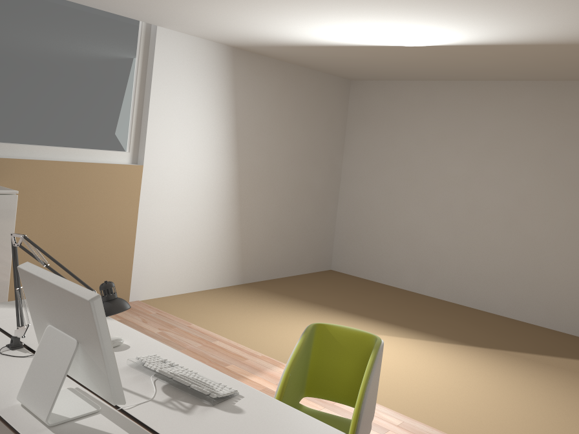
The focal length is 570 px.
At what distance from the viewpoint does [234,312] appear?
18.2 ft

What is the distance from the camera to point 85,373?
1.85m

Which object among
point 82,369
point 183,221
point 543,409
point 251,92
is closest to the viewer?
point 82,369

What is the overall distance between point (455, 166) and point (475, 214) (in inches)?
23.8

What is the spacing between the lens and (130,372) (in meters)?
2.23

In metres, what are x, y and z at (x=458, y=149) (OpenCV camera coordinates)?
(2.01, -0.81, 6.79)

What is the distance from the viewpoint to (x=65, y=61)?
4.65m

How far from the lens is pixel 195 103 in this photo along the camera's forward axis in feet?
18.6

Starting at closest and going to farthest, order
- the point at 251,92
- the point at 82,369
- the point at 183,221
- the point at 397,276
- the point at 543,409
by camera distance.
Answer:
1. the point at 82,369
2. the point at 543,409
3. the point at 183,221
4. the point at 251,92
5. the point at 397,276

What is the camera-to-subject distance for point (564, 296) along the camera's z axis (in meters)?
6.14

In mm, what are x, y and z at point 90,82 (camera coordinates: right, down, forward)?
(-1751, -1182, 4871)

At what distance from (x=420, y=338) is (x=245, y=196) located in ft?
7.88

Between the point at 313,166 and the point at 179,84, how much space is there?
7.92 feet

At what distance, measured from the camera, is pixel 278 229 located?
276 inches

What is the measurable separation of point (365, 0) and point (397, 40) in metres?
1.24

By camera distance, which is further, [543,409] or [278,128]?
[278,128]

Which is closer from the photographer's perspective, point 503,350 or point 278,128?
point 503,350

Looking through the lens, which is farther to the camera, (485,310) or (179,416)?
(485,310)

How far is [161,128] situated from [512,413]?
3.74 m

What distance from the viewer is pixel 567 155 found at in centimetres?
604

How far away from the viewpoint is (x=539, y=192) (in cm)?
624

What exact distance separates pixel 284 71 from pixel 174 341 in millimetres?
3491

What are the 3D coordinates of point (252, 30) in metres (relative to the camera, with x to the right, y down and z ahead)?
(-0.32, -1.67, 4.93)
